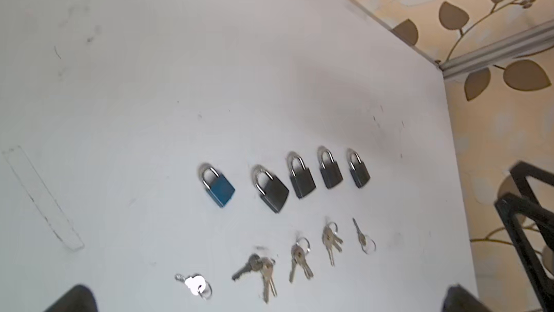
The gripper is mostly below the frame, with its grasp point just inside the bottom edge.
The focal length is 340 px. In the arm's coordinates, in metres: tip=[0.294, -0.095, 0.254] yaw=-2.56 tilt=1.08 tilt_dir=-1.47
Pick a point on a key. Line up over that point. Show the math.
Key: pixel (252, 267)
Where the gripper would land: (59, 294)
Offset right in the image ≈ 0.182 m
Offset up in the image ≈ 0.020 m
Image right, in the arm's axes = (cos(yaw), sin(yaw)) = (cos(-2.56), sin(-2.56)) = (-0.836, -0.549)
Image up, in the arm's axes = (-sin(yaw), cos(yaw)) = (0.549, -0.836)
Move = offset right * image right + offset up * image up = 0.182 * (-0.836, -0.549) + 0.020 * (0.549, -0.836) = (-0.141, -0.117) m
New position = tip + move = (0.294, -0.095) + (-0.141, -0.117) = (0.153, -0.212) m
Length of the move = sqrt((-0.141)^2 + (-0.117)^2) = 0.183 m
Lined up already (within 0.02 m)? 0.183 >= 0.02, so no
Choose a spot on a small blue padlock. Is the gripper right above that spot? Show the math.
Small blue padlock: pixel (218, 185)
Where the gripper would land: (59, 294)
Offset right in the image ≈ 0.130 m
Offset up in the image ≈ 0.094 m
Image right, in the arm's axes = (cos(yaw), sin(yaw)) = (cos(-2.56), sin(-2.56)) = (-0.836, -0.549)
Image up, in the arm's axes = (-sin(yaw), cos(yaw)) = (0.549, -0.836)
Move = offset right * image right + offset up * image up = 0.130 * (-0.836, -0.549) + 0.094 * (0.549, -0.836) = (-0.057, -0.150) m
New position = tip + move = (0.294, -0.095) + (-0.057, -0.150) = (0.237, -0.245) m
Length of the move = sqrt((-0.057)^2 + (-0.150)^2) = 0.160 m
Lined up (within 0.02 m)? 0.160 >= 0.02, so no
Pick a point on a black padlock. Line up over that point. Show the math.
Black padlock: pixel (331, 172)
Where the gripper would land: (59, 294)
Offset right in the image ≈ 0.310 m
Offset up in the image ≈ 0.136 m
Image right, in the arm's axes = (cos(yaw), sin(yaw)) = (cos(-2.56), sin(-2.56)) = (-0.836, -0.549)
Image up, in the arm's axes = (-sin(yaw), cos(yaw)) = (0.549, -0.836)
Move = offset right * image right + offset up * image up = 0.310 * (-0.836, -0.549) + 0.136 * (0.549, -0.836) = (-0.184, -0.284) m
New position = tip + move = (0.294, -0.095) + (-0.184, -0.284) = (0.110, -0.379) m
Length of the move = sqrt((-0.184)^2 + (-0.284)^2) = 0.338 m
Lined up already (within 0.02 m)? 0.338 >= 0.02, so no
